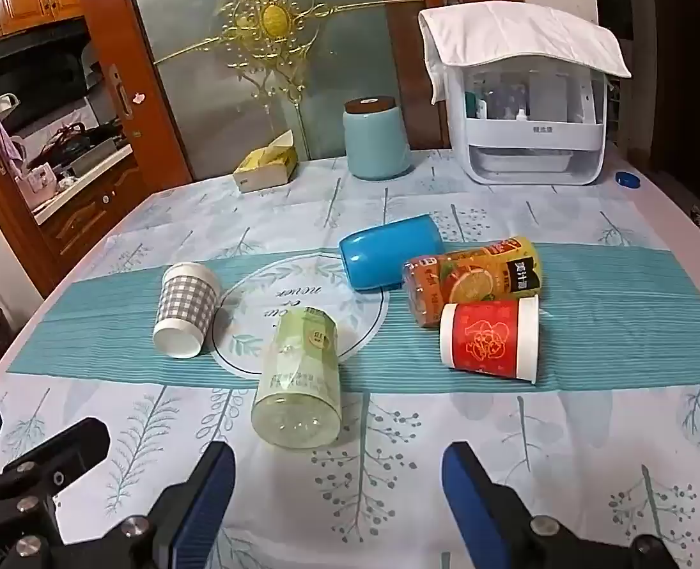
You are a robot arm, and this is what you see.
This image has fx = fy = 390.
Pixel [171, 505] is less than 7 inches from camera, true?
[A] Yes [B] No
A

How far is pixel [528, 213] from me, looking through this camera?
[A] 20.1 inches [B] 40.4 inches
A

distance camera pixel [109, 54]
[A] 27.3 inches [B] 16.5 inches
A

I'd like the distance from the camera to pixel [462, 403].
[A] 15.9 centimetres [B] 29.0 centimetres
B

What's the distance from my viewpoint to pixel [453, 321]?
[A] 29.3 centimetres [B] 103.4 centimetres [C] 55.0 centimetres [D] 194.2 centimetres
A

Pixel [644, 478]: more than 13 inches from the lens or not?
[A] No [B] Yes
A

